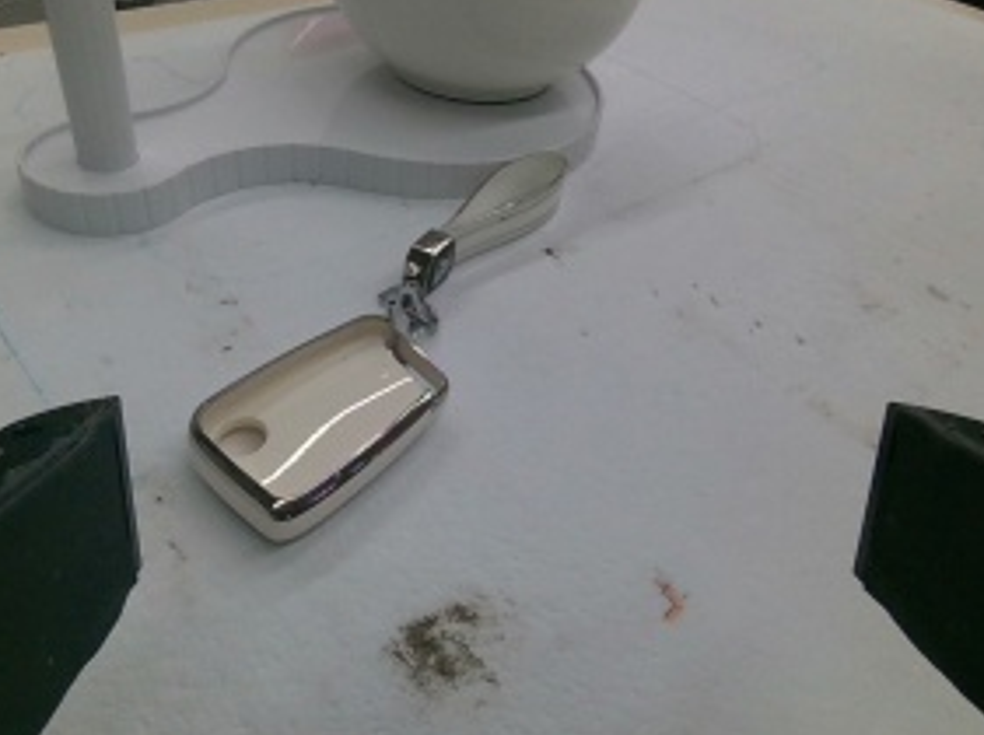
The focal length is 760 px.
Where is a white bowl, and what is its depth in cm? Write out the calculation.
Location: (477, 33)
Opposite edges: (358, 35), (618, 35)
Span in pixels = 618 - 358 = 260 px
True span: about 10.4 cm
Depth = focal length * true span / span in pixels = 760 * 10.4 / 260 = 30.4 cm
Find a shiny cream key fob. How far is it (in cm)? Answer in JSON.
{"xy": [302, 432], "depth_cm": 19.0}
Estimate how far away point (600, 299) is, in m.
0.259
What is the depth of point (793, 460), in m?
0.215
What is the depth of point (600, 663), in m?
0.166
